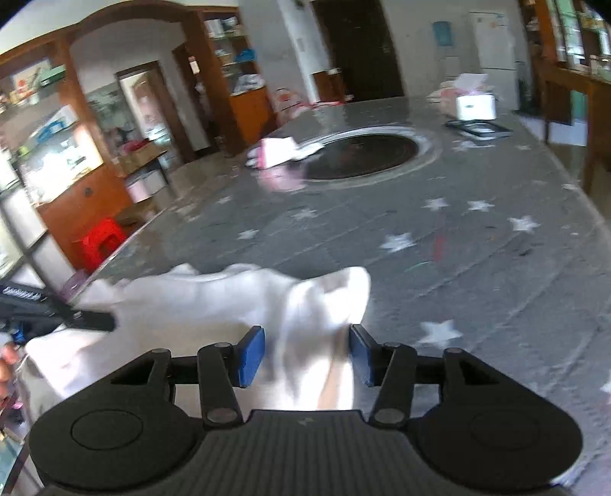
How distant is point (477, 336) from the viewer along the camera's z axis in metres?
0.141

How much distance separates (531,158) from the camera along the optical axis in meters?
0.283

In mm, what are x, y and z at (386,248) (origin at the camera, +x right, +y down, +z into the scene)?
(66, -15, 227)

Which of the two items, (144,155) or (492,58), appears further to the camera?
(144,155)

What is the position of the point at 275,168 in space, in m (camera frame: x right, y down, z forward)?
(-0.056, -0.176, 0.480)

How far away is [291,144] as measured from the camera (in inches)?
19.14

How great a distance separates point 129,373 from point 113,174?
2325 mm

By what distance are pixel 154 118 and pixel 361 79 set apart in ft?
11.244

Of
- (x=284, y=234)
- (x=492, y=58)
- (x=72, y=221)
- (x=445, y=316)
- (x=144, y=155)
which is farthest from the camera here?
(x=144, y=155)

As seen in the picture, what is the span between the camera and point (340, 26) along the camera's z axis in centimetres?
293.8

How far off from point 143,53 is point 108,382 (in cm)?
506.0

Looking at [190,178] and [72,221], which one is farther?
[190,178]

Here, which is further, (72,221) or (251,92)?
(251,92)

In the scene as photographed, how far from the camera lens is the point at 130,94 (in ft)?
10.767

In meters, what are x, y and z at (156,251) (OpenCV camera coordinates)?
(-0.214, -0.022, 0.362)

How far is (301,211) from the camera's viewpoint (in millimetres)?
319

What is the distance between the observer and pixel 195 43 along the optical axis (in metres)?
2.306

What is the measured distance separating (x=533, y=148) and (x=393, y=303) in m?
0.389

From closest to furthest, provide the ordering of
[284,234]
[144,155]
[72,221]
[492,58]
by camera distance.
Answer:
1. [284,234]
2. [72,221]
3. [492,58]
4. [144,155]

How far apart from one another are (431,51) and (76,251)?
14.735 feet

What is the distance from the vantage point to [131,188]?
10.302 feet

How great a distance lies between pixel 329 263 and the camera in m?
0.232
